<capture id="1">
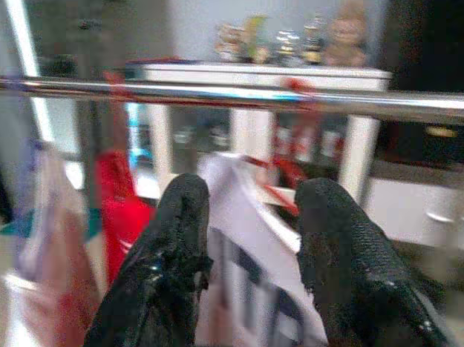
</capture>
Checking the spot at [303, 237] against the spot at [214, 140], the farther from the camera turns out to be the spot at [214, 140].
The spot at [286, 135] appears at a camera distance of 93cm.
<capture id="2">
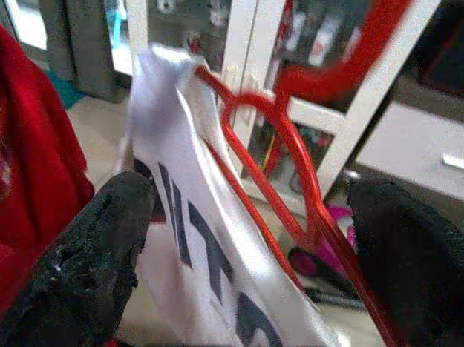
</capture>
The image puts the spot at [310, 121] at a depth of 84cm.
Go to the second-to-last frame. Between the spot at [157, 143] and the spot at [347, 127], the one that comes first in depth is the spot at [347, 127].
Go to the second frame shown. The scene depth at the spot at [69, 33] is 119cm.
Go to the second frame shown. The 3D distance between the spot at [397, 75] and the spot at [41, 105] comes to 75cm.
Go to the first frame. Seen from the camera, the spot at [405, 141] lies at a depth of 85cm.
